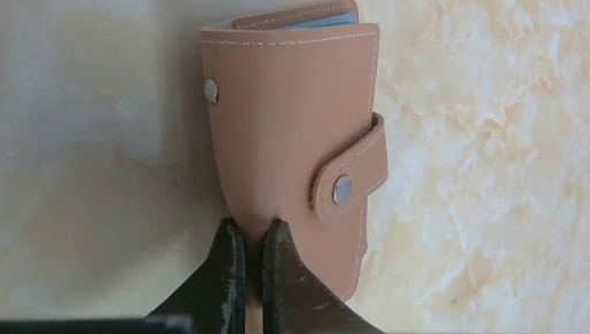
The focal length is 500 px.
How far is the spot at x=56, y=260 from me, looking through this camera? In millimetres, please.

125 millimetres.

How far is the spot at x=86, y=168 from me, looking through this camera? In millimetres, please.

125 millimetres.

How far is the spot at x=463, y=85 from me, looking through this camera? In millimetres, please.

242 millimetres.

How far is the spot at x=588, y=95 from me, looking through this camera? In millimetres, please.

355 millimetres.

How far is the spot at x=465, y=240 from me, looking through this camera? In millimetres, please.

276 millimetres.

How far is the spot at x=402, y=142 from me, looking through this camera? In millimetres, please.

217 millimetres.

